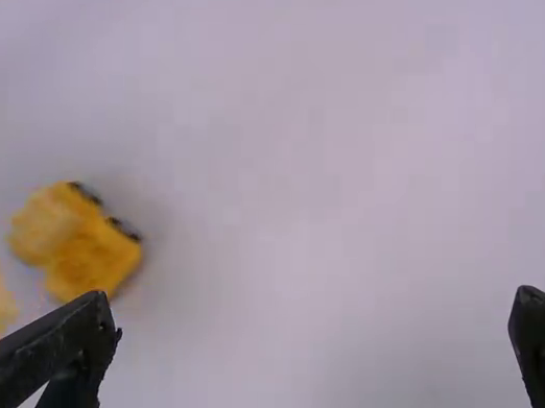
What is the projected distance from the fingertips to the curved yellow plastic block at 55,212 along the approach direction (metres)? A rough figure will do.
0.16 metres
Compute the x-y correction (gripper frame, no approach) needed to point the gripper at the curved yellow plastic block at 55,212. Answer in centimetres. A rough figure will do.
17 centimetres left, then 8 centimetres down
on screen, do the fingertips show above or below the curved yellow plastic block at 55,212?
below
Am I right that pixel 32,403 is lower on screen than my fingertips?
yes
